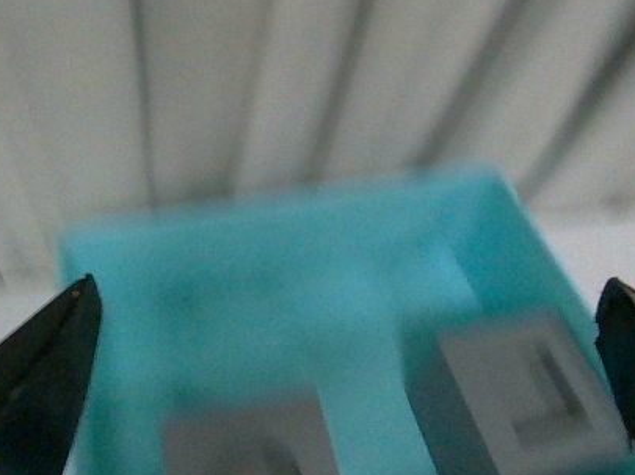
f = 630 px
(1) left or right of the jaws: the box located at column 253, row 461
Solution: The side of the gripper that the box located at column 253, row 461 is on is the left.
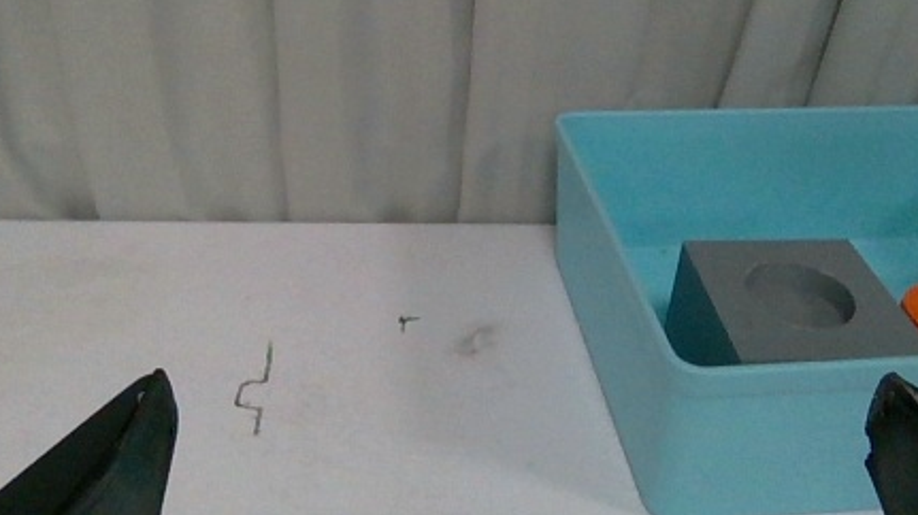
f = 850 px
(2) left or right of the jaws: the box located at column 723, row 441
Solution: The side of the gripper that the box located at column 723, row 441 is on is the right.
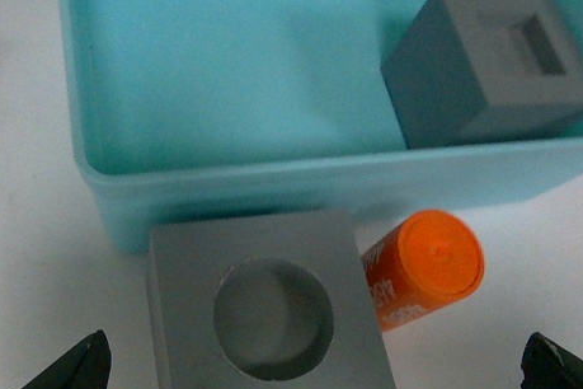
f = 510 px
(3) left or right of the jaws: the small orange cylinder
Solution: The side of the gripper that the small orange cylinder is on is the right.
